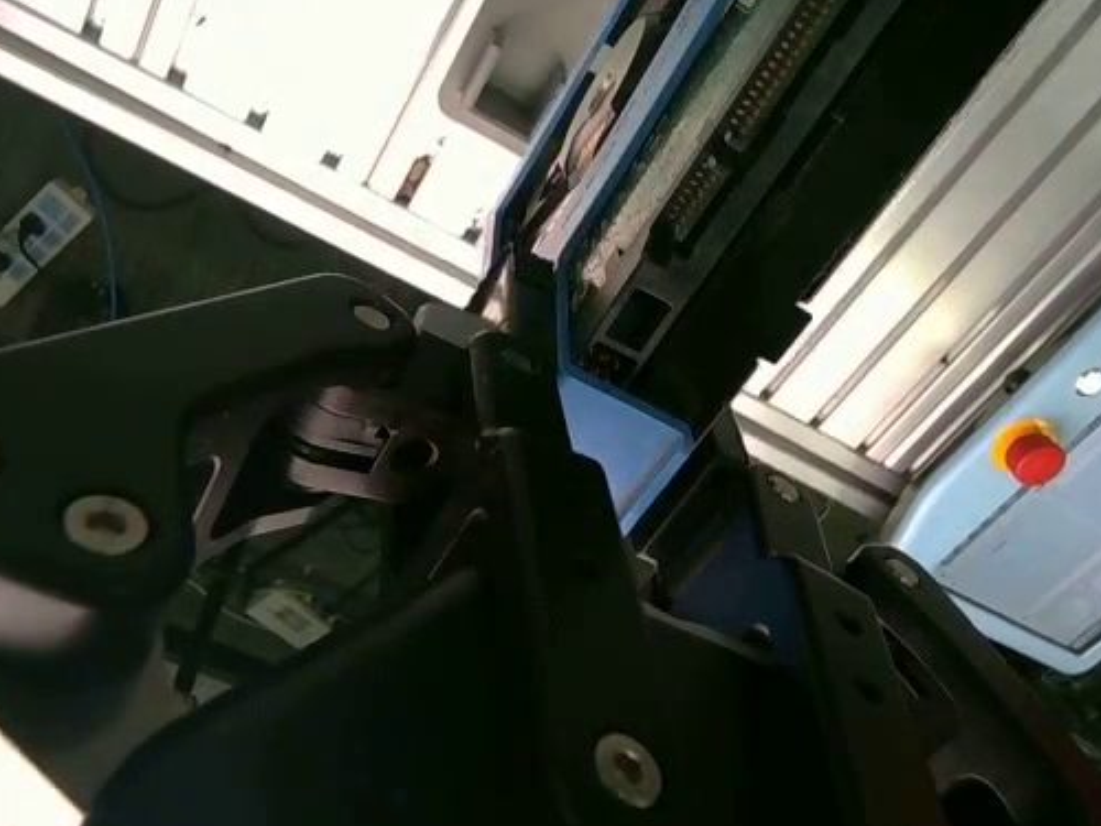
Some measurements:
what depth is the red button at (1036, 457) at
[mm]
477
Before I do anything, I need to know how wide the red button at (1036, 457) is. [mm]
30
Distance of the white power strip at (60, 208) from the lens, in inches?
50.0
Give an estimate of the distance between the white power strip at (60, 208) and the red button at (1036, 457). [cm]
129.8
